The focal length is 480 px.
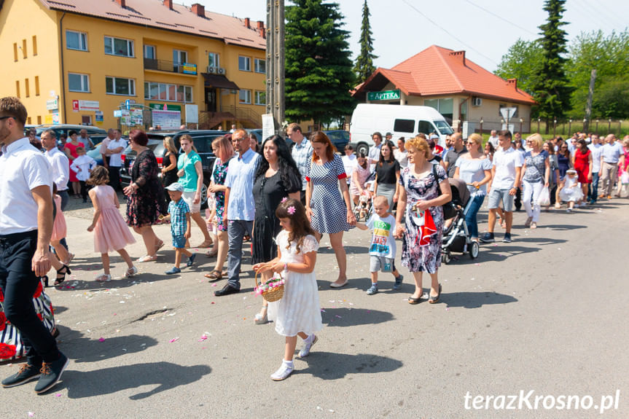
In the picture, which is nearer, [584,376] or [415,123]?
[584,376]

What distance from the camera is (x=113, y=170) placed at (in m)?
14.6

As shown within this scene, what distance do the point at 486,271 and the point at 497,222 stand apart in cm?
487

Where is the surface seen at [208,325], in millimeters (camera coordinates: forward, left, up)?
(5125, 1132, -1241)

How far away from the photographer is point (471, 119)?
40500 millimetres

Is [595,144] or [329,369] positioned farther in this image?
[595,144]

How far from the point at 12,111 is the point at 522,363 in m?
4.66

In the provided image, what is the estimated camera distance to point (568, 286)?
648 cm

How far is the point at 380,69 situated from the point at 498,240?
31733mm

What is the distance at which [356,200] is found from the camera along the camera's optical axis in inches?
466

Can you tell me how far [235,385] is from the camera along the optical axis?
3.82 meters

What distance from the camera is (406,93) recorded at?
39.3 metres

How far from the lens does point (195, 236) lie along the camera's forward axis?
9.91m

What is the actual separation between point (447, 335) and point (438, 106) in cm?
3868

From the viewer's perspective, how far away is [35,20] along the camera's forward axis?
3547cm

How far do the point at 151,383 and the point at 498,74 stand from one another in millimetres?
79959

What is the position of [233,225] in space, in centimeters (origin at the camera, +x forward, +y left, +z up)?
(597, 101, -20)

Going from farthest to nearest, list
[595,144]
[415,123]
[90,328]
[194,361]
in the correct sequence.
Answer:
[415,123]
[595,144]
[90,328]
[194,361]

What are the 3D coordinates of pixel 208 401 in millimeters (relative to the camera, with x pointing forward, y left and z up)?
(3594, 794, -1445)

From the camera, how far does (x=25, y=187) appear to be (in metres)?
3.64

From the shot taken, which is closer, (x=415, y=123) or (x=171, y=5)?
(x=415, y=123)

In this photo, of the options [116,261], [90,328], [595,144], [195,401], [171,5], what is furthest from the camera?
[171,5]

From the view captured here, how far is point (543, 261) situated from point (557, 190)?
7.72 m
